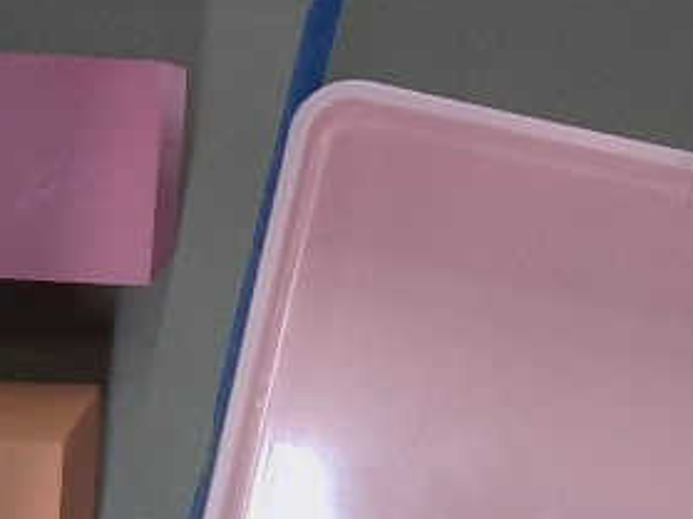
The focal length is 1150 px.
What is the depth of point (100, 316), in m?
0.36
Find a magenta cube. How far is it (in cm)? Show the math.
Location: (55, 152)
Edge pixels: (48, 279), (59, 56)
Size in the image = √((59 - 48)² + (279 - 56)²) = 223 px
Physical size ≈ 5.8 cm
Depth = focal length × physical size / size in the image = 1150 × 5.8 / 223 = 29.9 cm
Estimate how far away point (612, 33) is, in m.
0.36
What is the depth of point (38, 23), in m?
0.35
